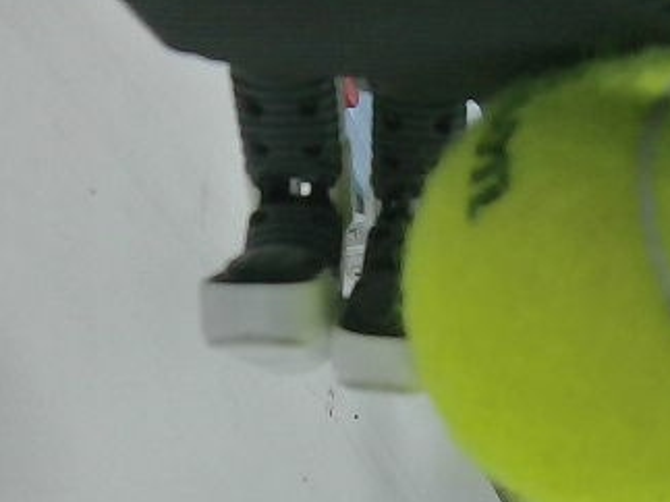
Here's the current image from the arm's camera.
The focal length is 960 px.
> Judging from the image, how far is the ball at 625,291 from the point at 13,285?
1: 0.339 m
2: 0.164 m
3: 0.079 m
1: 0.339 m
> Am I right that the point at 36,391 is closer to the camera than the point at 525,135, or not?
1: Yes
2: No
2: No
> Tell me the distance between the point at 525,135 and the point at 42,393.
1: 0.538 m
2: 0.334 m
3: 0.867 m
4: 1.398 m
2: 0.334 m
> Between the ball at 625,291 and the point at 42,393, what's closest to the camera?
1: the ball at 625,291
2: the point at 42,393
1: the ball at 625,291
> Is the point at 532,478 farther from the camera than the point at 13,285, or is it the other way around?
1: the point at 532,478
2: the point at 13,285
2: the point at 13,285
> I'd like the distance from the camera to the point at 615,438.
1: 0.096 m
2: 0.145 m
1: 0.096 m
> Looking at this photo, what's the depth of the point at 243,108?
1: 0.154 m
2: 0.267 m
1: 0.154 m
